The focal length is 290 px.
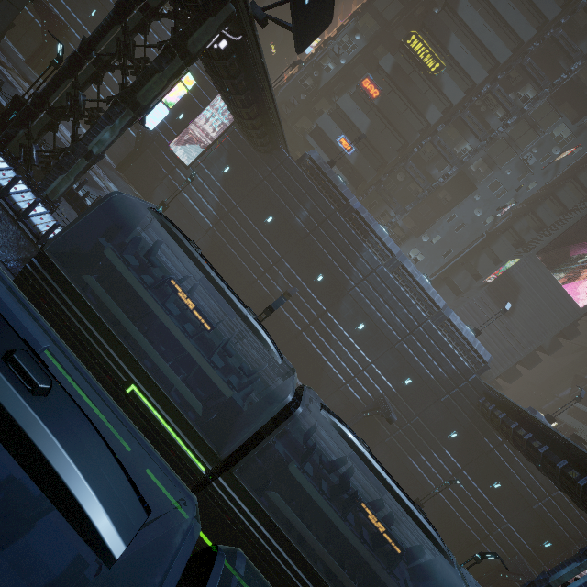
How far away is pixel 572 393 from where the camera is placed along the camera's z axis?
160ft

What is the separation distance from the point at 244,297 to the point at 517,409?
22.9 metres

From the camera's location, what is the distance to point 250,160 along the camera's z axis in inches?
979

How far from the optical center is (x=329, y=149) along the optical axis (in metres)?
33.8

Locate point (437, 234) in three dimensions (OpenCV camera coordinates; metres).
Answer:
(17.64, -7.22, 35.84)

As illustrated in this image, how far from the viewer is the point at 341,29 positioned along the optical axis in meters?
35.0

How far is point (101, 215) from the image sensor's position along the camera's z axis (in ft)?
29.0

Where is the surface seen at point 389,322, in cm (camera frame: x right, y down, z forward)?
(811, 244, 2483)

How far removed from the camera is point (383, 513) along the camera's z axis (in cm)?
2105

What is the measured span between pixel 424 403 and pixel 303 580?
2017 centimetres

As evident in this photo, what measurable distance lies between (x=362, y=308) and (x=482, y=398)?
39.6 ft

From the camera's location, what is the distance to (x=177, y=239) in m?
9.11

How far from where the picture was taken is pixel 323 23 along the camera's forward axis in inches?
475

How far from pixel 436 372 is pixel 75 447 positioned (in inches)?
1052

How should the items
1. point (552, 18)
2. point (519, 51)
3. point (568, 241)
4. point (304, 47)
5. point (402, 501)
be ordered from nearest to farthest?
point (402, 501)
point (304, 47)
point (552, 18)
point (519, 51)
point (568, 241)

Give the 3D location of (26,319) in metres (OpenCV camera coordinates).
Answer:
(-3.59, 0.35, 3.95)

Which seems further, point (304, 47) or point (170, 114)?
point (170, 114)

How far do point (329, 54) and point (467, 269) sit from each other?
30.8m

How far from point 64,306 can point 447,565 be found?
15.0 meters

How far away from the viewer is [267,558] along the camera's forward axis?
8516 mm

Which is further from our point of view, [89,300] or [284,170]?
[284,170]

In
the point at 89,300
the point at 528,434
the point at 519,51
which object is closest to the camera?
the point at 89,300
